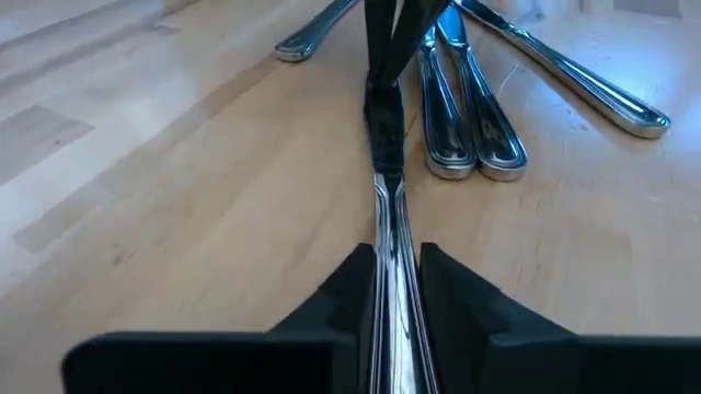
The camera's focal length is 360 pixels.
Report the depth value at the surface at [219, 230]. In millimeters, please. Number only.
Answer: 115
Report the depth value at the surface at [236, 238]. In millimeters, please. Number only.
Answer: 113
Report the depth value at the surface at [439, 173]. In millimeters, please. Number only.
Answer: 124
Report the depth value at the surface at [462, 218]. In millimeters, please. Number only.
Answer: 114
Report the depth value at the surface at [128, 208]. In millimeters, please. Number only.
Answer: 123
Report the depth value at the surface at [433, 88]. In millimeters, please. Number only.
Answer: 154
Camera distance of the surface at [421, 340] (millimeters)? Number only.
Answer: 82
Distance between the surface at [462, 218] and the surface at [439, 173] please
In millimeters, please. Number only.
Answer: 19
